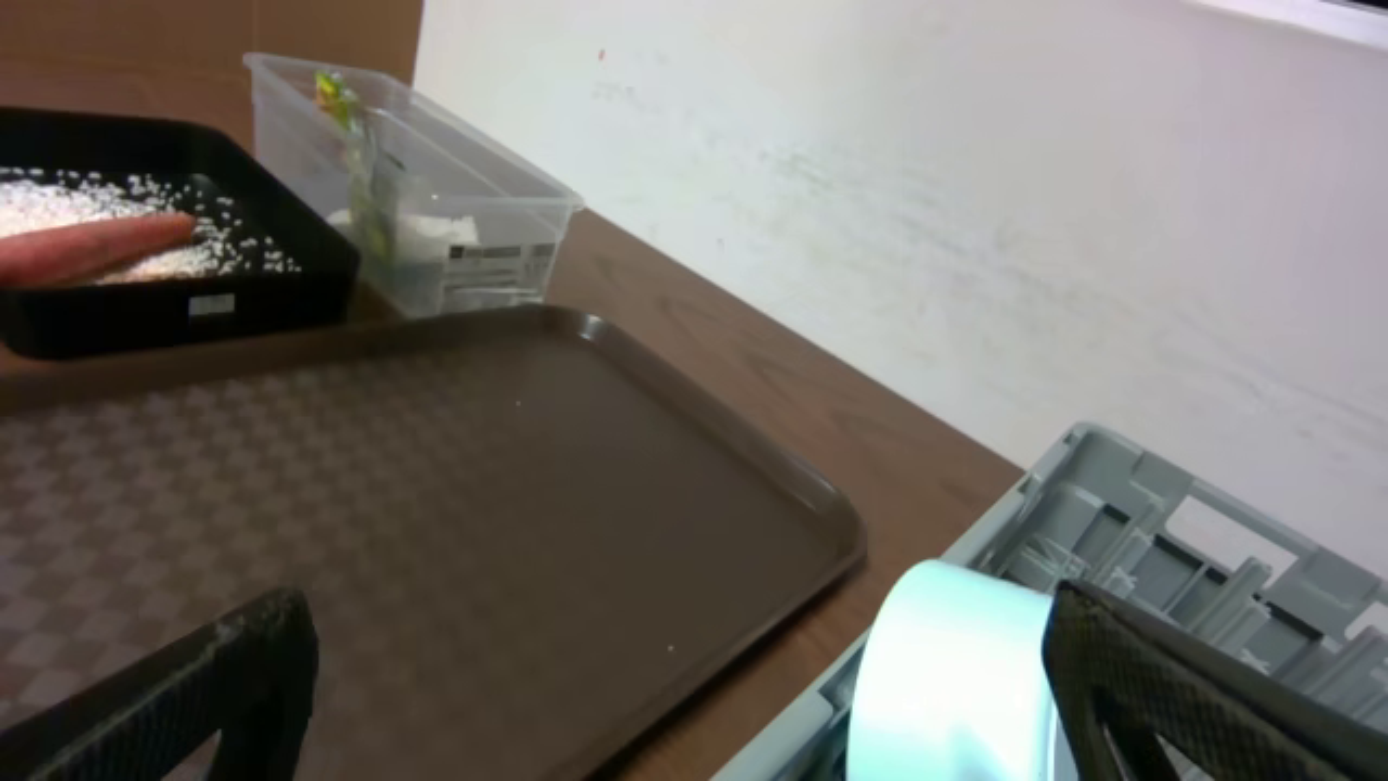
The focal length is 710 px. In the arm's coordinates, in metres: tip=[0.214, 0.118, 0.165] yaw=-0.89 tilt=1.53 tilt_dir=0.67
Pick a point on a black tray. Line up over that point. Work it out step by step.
Black tray: pixel (94, 317)
Where the gripper would land: below the image
Offset right in the image ≈ -0.274 m
Offset up in the image ≈ 0.259 m
Image right, in the arm's axes = (cos(yaw), sin(yaw)) = (cos(-0.89), sin(-0.89)) = (0.629, -0.777)
Image up, in the arm's axes = (-sin(yaw), cos(yaw)) = (0.777, 0.629)
Move = offset right · image right + offset up · image up = -0.274 · (0.629, -0.777) + 0.259 · (0.777, 0.629) = (0.029, 0.376) m
Target = tip + move = (0.214, 0.118) + (0.029, 0.376) = (0.243, 0.494) m
Length of the move = √(0.029² + 0.376²) = 0.377 m
Lined up before moving (within 0.02 m)? 0.377 ≥ 0.02, so no
